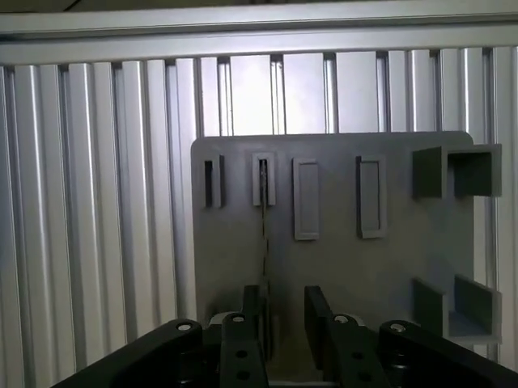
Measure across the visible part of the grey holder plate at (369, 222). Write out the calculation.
Physical size ≈ 20.6 cm
Edge pixels: (195, 258), (473, 251)
Apparent size = √((473 − 195)² + (258 − 251)²) = 278 px
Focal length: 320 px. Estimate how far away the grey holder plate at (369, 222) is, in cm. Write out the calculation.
Distance from the camera = focal length × physical size ÷ apparent size = 320 × 20.6 ÷ 278 = 23.7 cm
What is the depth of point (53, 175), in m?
0.238
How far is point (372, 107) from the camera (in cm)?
23.7
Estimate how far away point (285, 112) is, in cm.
23.8
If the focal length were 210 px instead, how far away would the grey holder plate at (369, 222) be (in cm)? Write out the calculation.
Distance from the camera = focal length × physical size ÷ apparent size = 210 × 20.6 ÷ 278 = 15.6 cm
